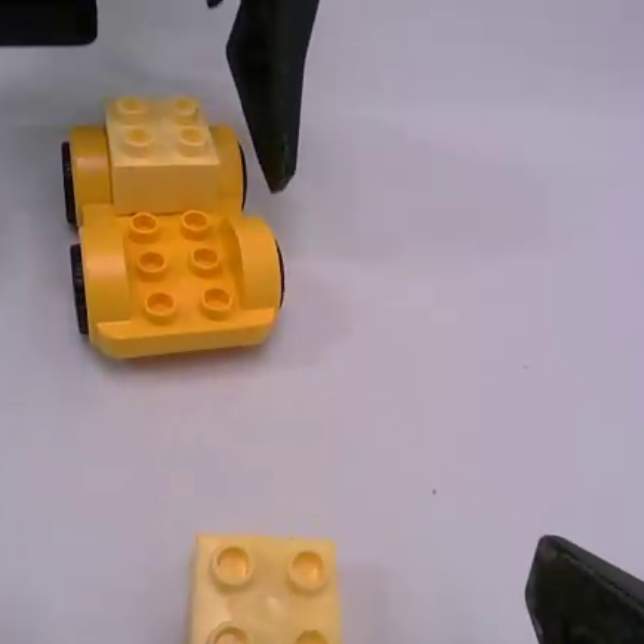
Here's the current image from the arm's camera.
Q1. Suppose the pale block near 165,175 stays put and the loose studded pale-yellow brick near 270,628 gets nudged toward it. Seen from the camera, does the loose studded pale-yellow brick near 270,628 slide right or left?
A1. left

Q2. Which edge of the image, left or right, should be trimmed inward to remove the loose studded pale-yellow brick near 270,628 while keeping the pale block near 165,175?
A2. right

